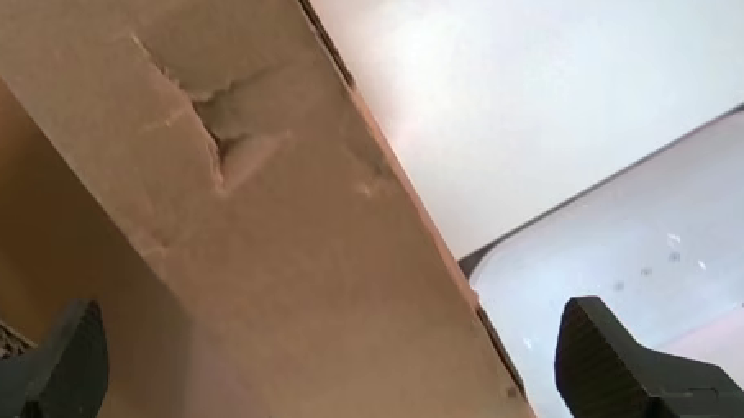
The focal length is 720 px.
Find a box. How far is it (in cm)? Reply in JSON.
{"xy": [267, 127], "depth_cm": 12.2}
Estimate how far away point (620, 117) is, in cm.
37.3
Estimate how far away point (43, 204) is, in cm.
23.0
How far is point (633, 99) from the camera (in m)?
0.369
